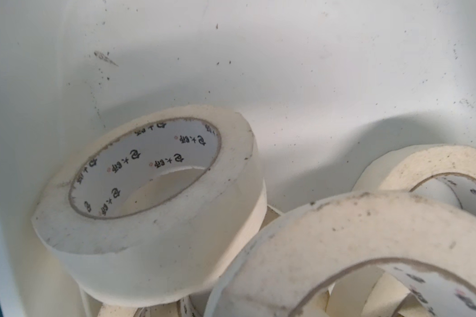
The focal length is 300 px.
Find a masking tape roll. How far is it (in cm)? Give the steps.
Location: (121, 250)
Edges: (50, 250), (261, 169)
Apparent span = √((261 − 50)² + (250 − 169)²) = 226 px
Real span ≈ 9.9 cm
Depth = focal length × real span ÷ apparent span = 300 × 9.9 ÷ 226 = 13.1 cm
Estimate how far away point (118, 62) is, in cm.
21.7
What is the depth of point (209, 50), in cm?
22.0
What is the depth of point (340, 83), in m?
0.226
